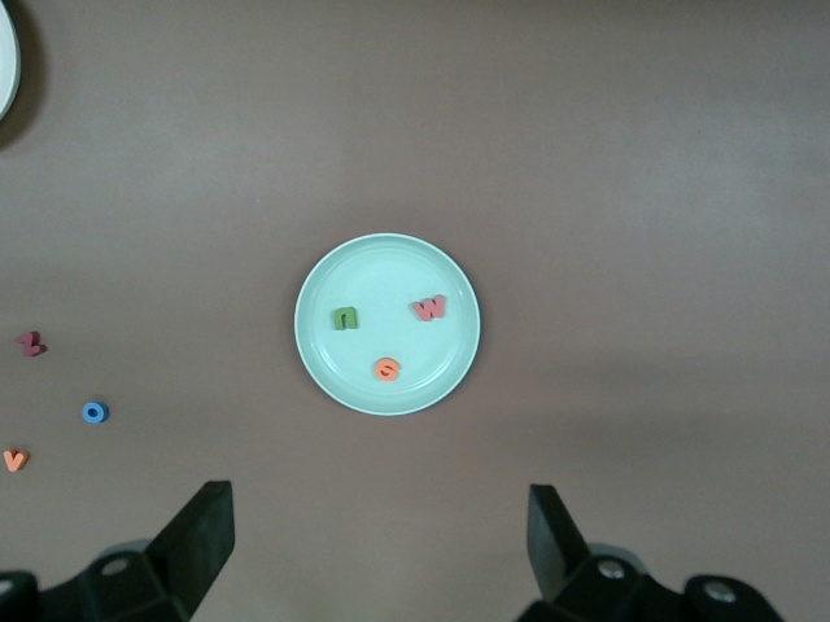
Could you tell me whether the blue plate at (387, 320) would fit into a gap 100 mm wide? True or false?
False.
